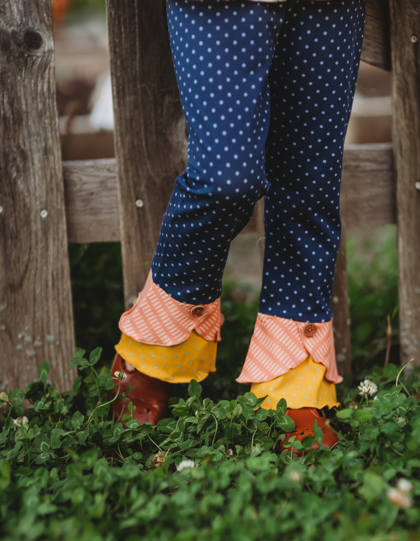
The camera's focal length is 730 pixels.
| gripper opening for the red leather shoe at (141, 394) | 6.5 centimeters |
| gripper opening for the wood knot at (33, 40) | 3.3 centimeters |
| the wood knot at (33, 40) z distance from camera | 81.7 centimeters |
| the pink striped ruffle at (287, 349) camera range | 77.4 centimeters |
